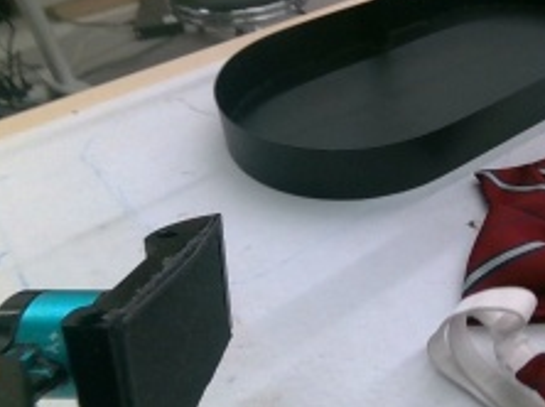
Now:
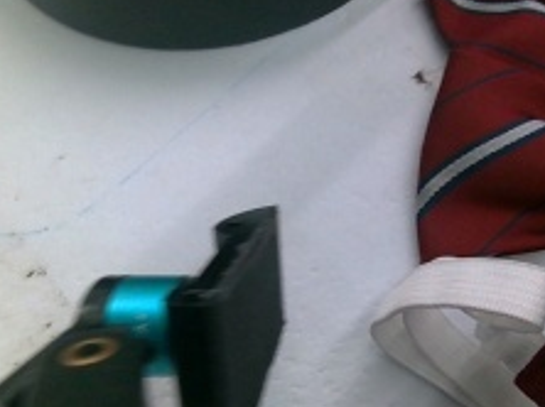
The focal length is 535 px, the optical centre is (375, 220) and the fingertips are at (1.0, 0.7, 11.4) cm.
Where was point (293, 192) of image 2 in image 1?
[386, 277]
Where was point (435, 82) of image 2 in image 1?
[480, 225]
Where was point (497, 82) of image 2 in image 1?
[518, 223]
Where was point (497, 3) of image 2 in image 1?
[523, 186]
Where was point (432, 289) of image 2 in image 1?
[465, 306]
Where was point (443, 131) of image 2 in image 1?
[482, 246]
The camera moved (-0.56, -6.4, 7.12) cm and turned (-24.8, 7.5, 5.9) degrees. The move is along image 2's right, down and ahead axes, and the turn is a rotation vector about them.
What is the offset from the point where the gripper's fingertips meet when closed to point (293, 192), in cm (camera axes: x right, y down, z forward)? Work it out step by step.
In image 1: (386, 277)
Lens distortion: small
Corrected for the turn = (386, 277) rotated by (24.8, -7.5, -5.9) degrees = (307, 41)
Disparity in y = 41 - 192 = -151 px
Pixels from centre = 41 - 220 = -179 px
Depth = (focal length · move down - pixels from centre · move ahead) / disparity = (535 · (-6.4) - (-179) · 7.12) / (-151) = (-3424 - (-1274.48)) / (-151) = -2149.52 / (-151) = 14.2 cm
Right of the camera = (x - centre x) · depth / focal length = (293 - 375) · 14.2 / 535 = -2.2 cm
Down from the camera = (y - centre y) · depth / focal length = (192 - 220) · 14.2 / 535 = -0.7 cm
Offset = (right, down, depth) - fingertips = (-2.2, -0.7, 14.2) - (1.0, 0.7, 11.4) = (-3.2, -1.4, 2.8) cm
If I closed now, would that point be between the fingertips? no
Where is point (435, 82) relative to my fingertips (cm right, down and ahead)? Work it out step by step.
In image 1: (480, 225)
Lens distortion: small
Corrected for the turn = (480, 225) rotated by (24.8, -7.5, -5.9) degrees = (402, -27)
Disparity in y = -27 - 82 = -109 px
Pixels from centre = -27 - 220 = -247 px
Depth = (focal length · move down - pixels from centre · move ahead) / disparity = (535 · (-6.4) - (-247) · 7.12) / (-109) = (-3424 - (-1758.64)) / (-109) = -1665.36 / (-109) = 15.3 cm
Right of the camera = (x - centre x) · depth / focal length = (435 - 375) · 15.3 / 535 = 1.7 cm
Down from the camera = (y - centre y) · depth / focal length = (82 - 220) · 15.3 / 535 = -3.9 cm
Offset = (right, down, depth) - fingertips = (1.7, -3.9, 15.3) - (1.0, 0.7, 11.4) = (0.7, -4.6, 3.9) cm
If I closed now, would that point be between the fingertips? no
